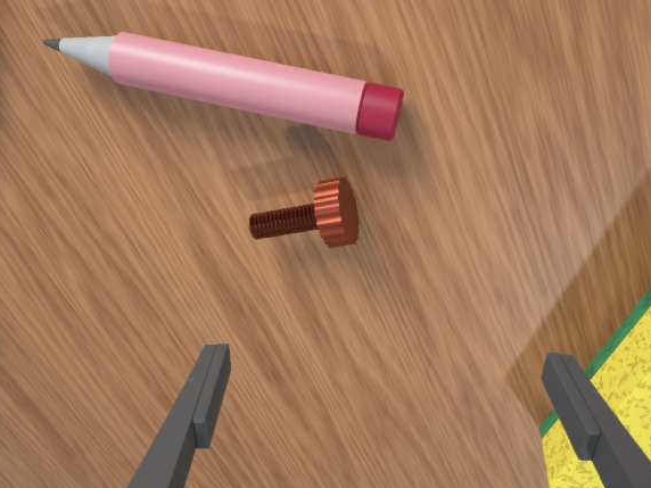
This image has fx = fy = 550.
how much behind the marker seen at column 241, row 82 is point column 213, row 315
2.9 inches
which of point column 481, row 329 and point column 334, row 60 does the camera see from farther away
Point column 481, row 329
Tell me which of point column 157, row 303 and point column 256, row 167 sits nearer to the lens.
Point column 256, row 167
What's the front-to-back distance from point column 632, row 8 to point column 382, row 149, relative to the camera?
1.4 inches
